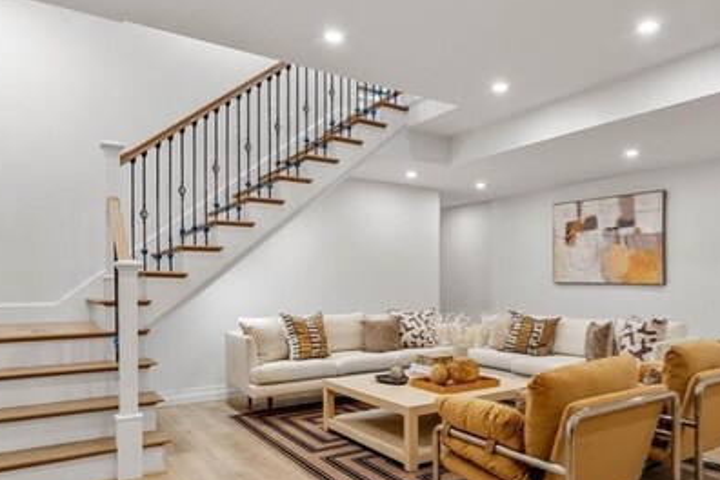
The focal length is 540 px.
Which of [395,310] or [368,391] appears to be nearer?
[368,391]

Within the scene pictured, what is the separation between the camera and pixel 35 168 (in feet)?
17.6

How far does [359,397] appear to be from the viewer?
3958 mm

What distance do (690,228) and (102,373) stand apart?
18.9 ft

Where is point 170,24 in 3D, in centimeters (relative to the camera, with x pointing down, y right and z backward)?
(-134, -116, -373)

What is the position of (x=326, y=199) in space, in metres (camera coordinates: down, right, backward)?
(-0.49, -0.37, -6.86)

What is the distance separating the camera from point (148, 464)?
3613 mm

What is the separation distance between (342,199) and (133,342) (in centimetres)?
371

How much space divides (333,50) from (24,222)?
10.8 feet

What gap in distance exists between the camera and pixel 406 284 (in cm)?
737

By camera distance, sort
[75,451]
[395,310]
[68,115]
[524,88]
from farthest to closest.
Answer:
[395,310], [68,115], [524,88], [75,451]

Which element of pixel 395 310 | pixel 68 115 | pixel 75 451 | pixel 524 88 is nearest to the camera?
pixel 75 451

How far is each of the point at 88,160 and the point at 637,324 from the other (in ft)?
17.8

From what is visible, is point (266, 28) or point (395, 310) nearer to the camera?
point (266, 28)

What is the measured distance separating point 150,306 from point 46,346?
69 centimetres

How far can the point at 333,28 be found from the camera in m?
3.64

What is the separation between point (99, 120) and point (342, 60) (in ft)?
9.09

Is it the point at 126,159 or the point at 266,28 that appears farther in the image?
the point at 126,159

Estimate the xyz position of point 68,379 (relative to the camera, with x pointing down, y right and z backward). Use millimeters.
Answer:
(940, -1897, -3831)

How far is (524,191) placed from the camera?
7.65 meters

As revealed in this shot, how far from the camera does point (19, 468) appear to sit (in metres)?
3.29

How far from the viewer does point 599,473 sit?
7.13 ft

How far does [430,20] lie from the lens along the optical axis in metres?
3.46
